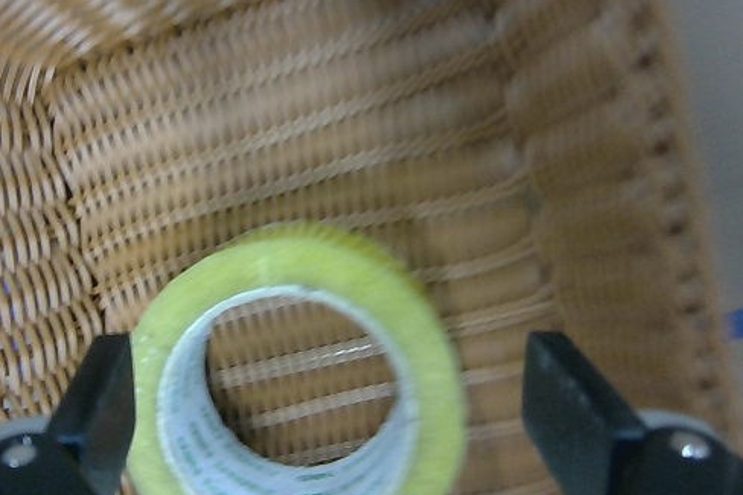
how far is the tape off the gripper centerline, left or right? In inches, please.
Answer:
Left by 1.3 in
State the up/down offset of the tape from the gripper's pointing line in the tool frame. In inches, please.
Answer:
Down by 3.2 in
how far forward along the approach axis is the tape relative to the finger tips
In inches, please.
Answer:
~2.6 in
